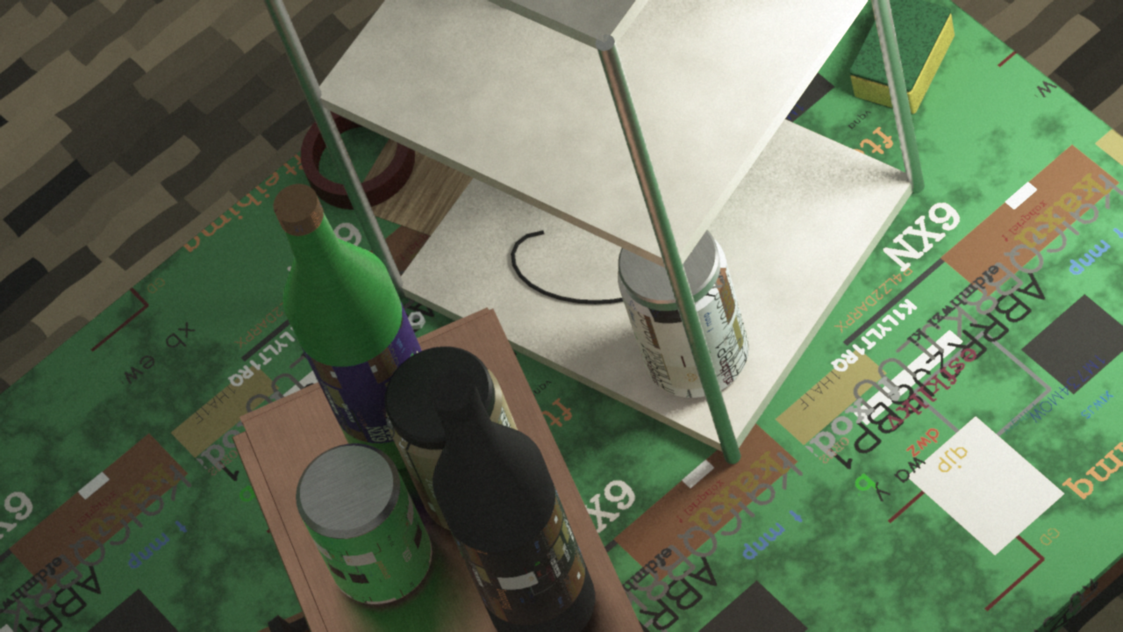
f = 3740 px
**Question:** Where along the depth axis is the sponge located at [916, 48], counting from the camera?
**Answer:** 3.18 m

**Question:** Say whether the jar located at [667, 324] is located less than 1 m from the camera that shot this.
**Answer:** no

**Question:** Less than 1.3 m between the lens and the bottle located at [344, 319]?
**Answer:** no

**Question:** Determine whether the point at [855, 226] is positioned at a distance of less than 4 m from the camera.
**Answer:** yes

**Question:** How much distance separates the camera from the point at [784, 323]?
**Answer:** 3.09 m

**Question:** Distance of the point at [781, 263] from camera < 1 m?
**Answer:** no

**Question:** Work out how far the point at [712, 85] is from the camera's viewpoint.
**Answer:** 2.88 m

